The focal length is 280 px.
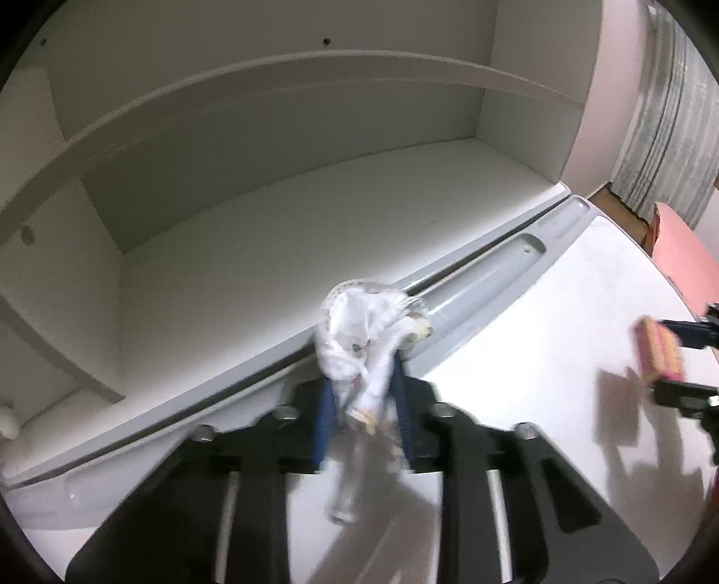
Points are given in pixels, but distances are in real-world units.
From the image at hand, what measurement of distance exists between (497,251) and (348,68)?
0.166 meters

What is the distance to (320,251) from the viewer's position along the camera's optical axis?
0.184 meters

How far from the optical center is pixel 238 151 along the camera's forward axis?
0.199m

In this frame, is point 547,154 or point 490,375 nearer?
point 490,375

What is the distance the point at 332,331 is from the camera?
11.5cm

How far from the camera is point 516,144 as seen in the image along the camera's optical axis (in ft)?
0.972

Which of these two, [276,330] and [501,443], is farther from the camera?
[276,330]

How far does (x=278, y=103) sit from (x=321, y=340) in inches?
7.90

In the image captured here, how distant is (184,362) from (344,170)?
21.7 cm

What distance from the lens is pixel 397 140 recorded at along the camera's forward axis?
0.285 meters

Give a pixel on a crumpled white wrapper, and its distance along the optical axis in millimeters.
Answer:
(364, 333), 118 millimeters

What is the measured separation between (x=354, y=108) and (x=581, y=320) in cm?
27.0

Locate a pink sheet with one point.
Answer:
[683, 256]

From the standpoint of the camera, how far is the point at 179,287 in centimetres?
16.2

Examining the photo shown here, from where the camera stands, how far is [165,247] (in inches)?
7.32

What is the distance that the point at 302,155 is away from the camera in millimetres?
238

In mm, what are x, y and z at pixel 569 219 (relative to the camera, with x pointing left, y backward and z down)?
(-225, -228, -77)

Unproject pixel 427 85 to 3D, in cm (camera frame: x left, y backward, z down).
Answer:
(-7.7, -24.6, -23.3)

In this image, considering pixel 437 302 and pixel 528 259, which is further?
pixel 528 259
